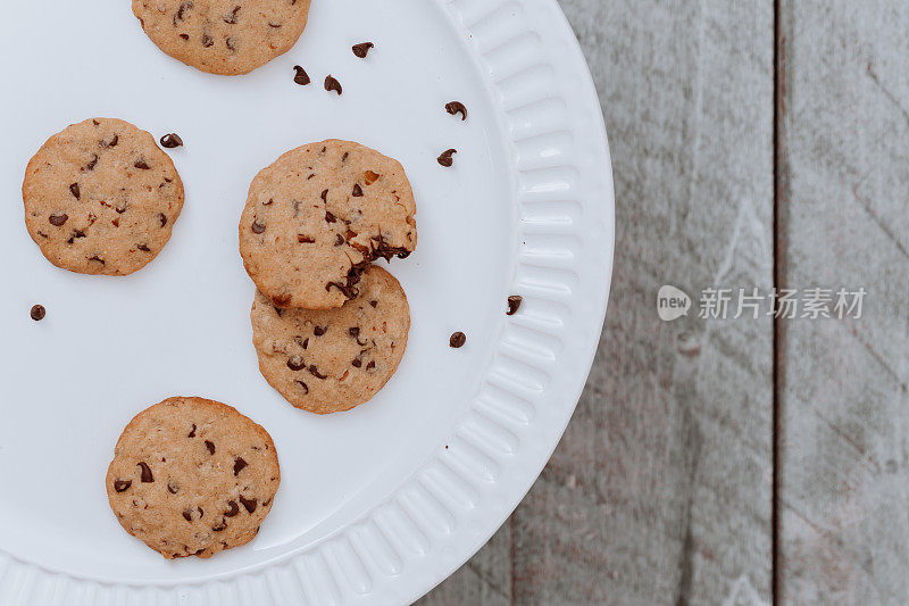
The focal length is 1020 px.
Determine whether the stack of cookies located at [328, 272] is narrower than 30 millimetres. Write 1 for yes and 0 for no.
0
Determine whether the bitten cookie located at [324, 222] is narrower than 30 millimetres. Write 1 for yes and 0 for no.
0
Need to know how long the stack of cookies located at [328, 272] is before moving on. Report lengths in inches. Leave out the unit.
3.4
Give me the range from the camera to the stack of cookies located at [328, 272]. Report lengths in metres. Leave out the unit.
0.311
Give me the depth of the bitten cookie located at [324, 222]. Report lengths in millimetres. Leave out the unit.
313
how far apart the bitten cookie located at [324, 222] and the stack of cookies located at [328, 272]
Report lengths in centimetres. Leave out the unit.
1.6
